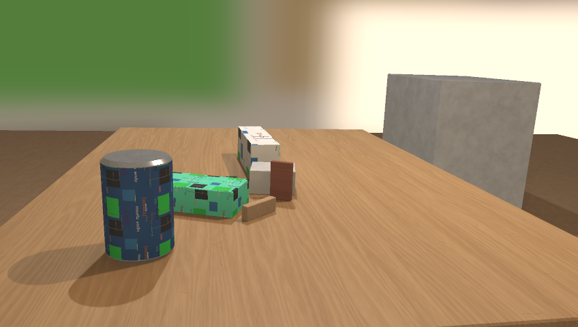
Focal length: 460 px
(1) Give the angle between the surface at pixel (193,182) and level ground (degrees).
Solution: 0
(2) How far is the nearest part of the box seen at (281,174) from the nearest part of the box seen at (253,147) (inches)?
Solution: 3.8
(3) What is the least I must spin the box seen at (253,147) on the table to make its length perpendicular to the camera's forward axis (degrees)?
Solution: 77
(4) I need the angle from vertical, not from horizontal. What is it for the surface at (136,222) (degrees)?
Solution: 0
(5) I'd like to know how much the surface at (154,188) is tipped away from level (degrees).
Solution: 90
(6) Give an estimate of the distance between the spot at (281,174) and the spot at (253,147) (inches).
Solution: 4.7
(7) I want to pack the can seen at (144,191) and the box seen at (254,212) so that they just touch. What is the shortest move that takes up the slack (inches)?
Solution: 4.4
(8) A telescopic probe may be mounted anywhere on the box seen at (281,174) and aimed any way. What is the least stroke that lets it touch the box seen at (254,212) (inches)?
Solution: 1.9
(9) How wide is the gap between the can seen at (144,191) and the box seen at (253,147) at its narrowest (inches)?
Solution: 11.2
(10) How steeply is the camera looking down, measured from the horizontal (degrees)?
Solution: 13
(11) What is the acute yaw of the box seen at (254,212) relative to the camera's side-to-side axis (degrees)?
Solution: 52
